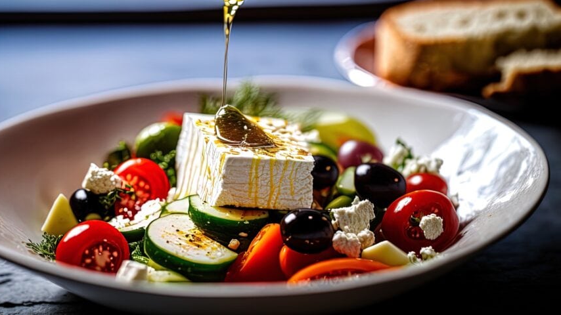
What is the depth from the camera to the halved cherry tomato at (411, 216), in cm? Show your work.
Edges: (380, 225), (459, 225)
Actual size across the line of sight ≈ 3.4 cm
Apparent size = 459 - 380 = 79 px
Focal length ≈ 1230 px
Distance = focal length × actual size / apparent size = 1230 × 3.4 / 79 = 52.9 cm
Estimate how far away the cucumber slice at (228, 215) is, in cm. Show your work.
Edges: (188, 205), (267, 223)
Actual size across the line of sight ≈ 3.4 cm
Apparent size = √((267 - 188)² + (223 - 205)²) = 81 px
Distance = focal length × actual size / apparent size = 1230 × 3.4 / 81 = 51.6 cm
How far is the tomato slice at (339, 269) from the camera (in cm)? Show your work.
Edges: (287, 280), (391, 267)
Actual size across the line of sight ≈ 4.1 cm
Apparent size = √((391 - 287)² + (280 - 267)²) = 105 px
Distance = focal length × actual size / apparent size = 1230 × 4.1 / 105 = 48.0 cm
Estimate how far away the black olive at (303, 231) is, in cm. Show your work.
Edges: (280, 231), (334, 231)
Actual size across the line of sight ≈ 2.2 cm
Apparent size = 334 - 280 = 54 px
Distance = focal length × actual size / apparent size = 1230 × 2.2 / 54 = 50.1 cm
